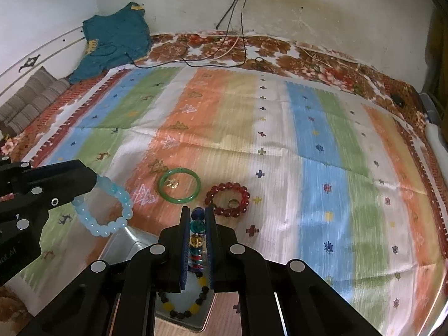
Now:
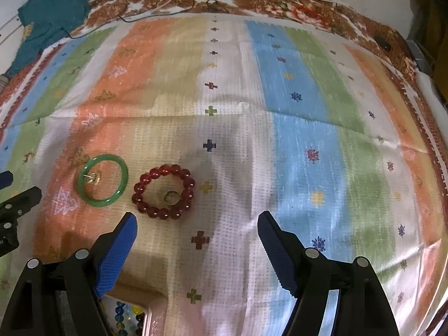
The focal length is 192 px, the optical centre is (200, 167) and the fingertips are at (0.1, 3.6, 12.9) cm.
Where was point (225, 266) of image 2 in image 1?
[267, 249]
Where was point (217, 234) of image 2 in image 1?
[263, 228]
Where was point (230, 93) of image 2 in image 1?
[274, 141]
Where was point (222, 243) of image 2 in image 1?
[266, 235]
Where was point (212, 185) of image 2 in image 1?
[261, 199]
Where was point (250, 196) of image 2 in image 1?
[285, 209]
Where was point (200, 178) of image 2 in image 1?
[253, 194]
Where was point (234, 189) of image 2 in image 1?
[275, 203]
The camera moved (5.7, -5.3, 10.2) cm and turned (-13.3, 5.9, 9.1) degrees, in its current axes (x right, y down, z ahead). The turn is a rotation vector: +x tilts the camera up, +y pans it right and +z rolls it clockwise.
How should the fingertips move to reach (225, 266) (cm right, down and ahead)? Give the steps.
Same point in image 1: (267, 249)
Lens distortion: large, but it has little effect on this depth
Without the rotation = (267, 249) rotated by (13.3, -5.9, -9.1) degrees = (250, 190)
Shift in y = 190 - 266 = -76 px
Pixels from centre = 190 - 167 = 23 px
Depth = (focal length × move down - pixels from centre × move ahead) / shift = (192 × (-5.3) - 23 × 10.2) / (-76) = (-1017.6 - 234.6) / (-76) = -1252.2 / (-76) = 16.5 cm
Right of the camera ≈ 2.4 cm
Down from the camera ≈ 9.4 cm
Offset = (right, down, depth) - fingertips = (2.4, 9.4, 16.5) - (0.1, 3.6, 12.9) = (2.3, 5.8, 3.6) cm
Between the fingers? no
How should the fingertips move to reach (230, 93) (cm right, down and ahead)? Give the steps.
Same point in image 1: (274, 141)
Lens distortion: too large to triangulate
Estimated depth ≈ 27.5 cm
Right of the camera ≈ 4.6 cm
Down from the camera ≈ -11.3 cm
Offset = (right, down, depth) - fingertips = (4.6, -11.3, 27.5) - (0.1, 3.6, 12.9) = (4.5, -14.9, 14.6) cm
Between the fingers? no
